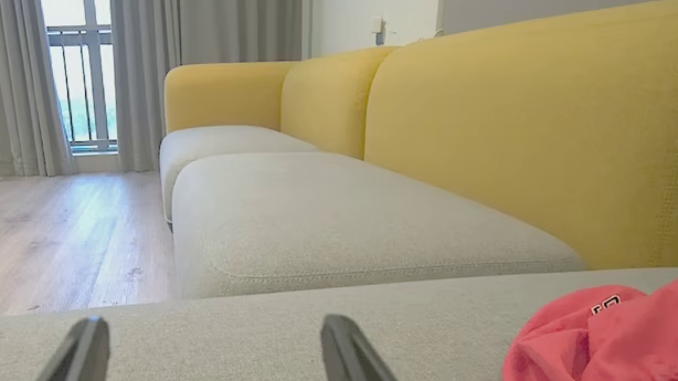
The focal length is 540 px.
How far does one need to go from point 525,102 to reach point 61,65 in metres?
3.417

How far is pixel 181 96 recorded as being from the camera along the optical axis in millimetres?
2873

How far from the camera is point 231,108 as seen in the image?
2919 mm

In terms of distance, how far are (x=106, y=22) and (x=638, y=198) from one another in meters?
3.587

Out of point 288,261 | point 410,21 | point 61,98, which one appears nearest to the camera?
point 288,261

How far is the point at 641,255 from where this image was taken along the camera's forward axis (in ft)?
2.737

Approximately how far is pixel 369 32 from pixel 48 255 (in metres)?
1.746

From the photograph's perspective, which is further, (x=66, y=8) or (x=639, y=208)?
(x=66, y=8)

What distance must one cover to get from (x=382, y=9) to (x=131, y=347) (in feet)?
7.791

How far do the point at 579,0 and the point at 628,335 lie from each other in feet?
4.260

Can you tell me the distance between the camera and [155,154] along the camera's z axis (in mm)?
3696

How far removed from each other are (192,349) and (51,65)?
3665mm

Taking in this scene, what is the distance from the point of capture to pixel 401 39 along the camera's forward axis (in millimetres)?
2352

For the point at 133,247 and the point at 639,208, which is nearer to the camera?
the point at 639,208

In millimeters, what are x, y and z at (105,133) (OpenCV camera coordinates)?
(-1648, -436, 3727)

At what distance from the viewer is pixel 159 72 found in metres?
3.641

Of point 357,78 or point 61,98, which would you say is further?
point 61,98

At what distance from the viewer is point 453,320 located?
444 millimetres

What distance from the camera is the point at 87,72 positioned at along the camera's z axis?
11.938 feet

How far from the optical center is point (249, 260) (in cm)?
71.8

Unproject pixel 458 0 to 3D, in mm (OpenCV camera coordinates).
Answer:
(364, -595, 1976)

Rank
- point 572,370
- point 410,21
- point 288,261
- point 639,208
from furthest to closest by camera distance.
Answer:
point 410,21 → point 639,208 → point 288,261 → point 572,370

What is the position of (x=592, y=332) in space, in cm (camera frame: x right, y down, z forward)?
(14.9, 8.6, 34.9)
